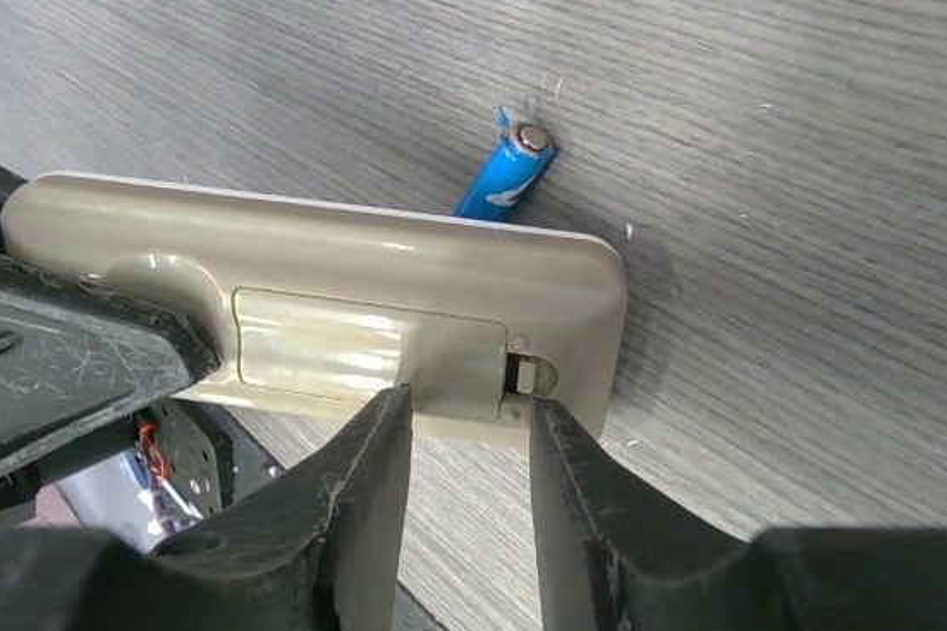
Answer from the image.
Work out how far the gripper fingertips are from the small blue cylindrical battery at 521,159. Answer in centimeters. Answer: 5.3 centimeters
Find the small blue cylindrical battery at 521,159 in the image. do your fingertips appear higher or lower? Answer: lower
